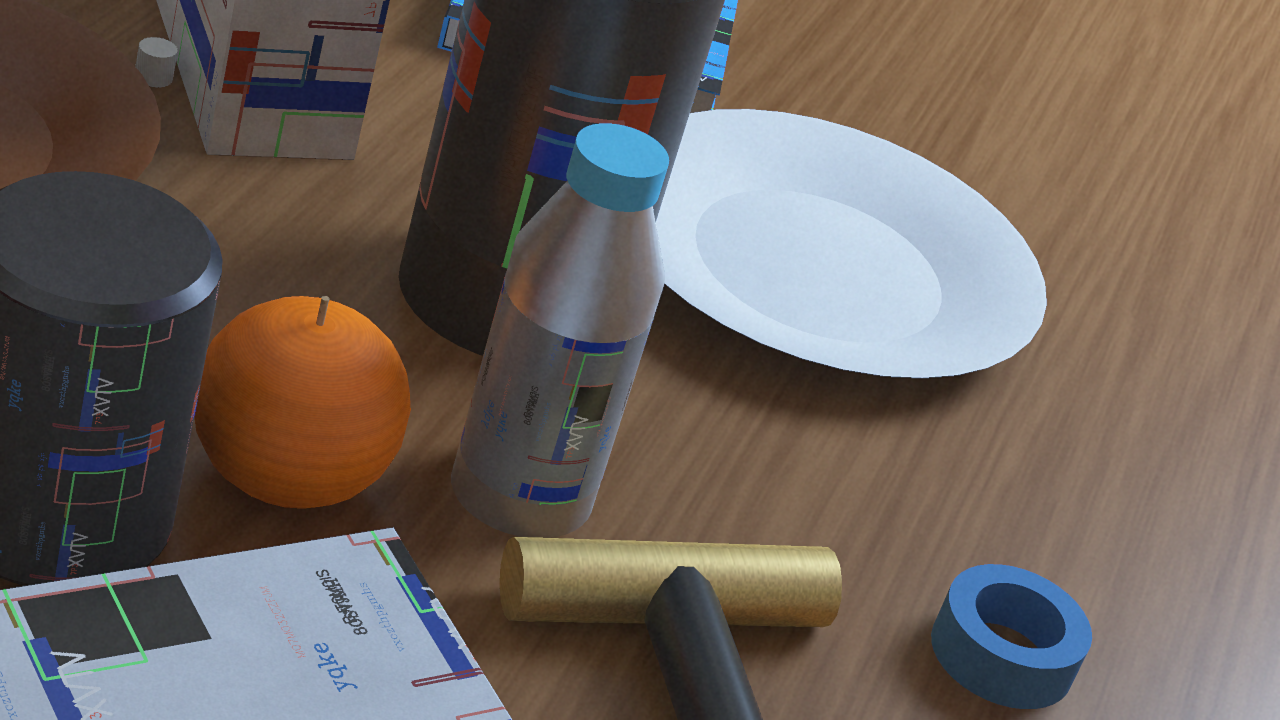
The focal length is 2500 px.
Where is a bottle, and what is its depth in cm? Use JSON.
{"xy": [566, 341], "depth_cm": 79.1}
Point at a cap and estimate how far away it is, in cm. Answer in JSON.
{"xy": [156, 61], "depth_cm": 99.5}
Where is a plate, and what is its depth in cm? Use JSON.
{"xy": [843, 248], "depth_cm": 103.1}
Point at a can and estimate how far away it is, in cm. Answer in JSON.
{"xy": [97, 370], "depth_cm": 70.9}
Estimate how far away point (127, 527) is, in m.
0.754
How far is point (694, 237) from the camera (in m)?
1.008
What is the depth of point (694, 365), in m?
0.944
